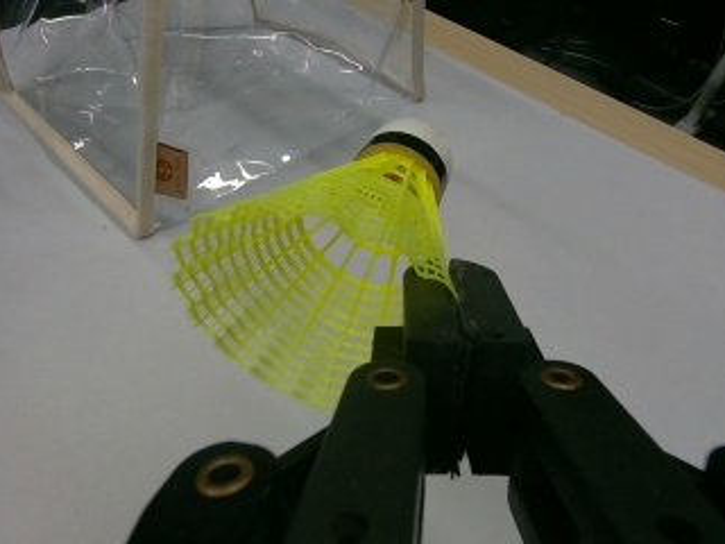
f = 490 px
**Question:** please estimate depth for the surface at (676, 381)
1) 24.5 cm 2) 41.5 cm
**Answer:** 1)

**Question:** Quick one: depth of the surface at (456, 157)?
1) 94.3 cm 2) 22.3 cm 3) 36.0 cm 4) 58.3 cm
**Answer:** 3)

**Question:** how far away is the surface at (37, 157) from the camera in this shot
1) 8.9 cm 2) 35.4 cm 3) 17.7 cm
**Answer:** 2)

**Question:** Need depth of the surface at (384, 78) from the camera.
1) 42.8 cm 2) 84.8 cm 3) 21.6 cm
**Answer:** 1)

